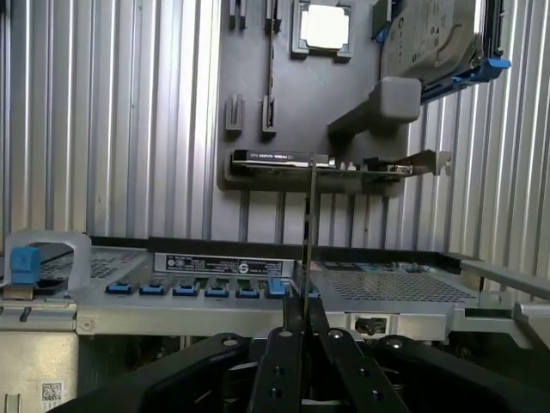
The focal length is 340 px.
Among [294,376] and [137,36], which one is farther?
[137,36]

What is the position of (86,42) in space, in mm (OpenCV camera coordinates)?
(-190, -169, 338)

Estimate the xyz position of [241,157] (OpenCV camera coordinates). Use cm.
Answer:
(-2.8, -4.5, 28.9)

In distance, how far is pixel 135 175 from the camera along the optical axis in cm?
35.0

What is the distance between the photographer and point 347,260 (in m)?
0.364

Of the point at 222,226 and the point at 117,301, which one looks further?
the point at 222,226

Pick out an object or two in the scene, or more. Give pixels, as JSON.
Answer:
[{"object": "ram", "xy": [308, 232]}]

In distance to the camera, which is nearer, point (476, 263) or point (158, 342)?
point (158, 342)

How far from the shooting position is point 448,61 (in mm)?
254

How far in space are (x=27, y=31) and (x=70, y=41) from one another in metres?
0.040

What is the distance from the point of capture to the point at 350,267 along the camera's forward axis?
34.2 cm

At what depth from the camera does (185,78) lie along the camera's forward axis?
351mm

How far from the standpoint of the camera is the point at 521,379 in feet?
0.941

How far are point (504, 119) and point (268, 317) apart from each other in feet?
1.247

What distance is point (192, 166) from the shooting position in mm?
357

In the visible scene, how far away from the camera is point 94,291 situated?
0.212 m

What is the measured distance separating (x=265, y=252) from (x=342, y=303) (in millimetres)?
143

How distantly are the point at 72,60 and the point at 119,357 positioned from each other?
28.8 centimetres
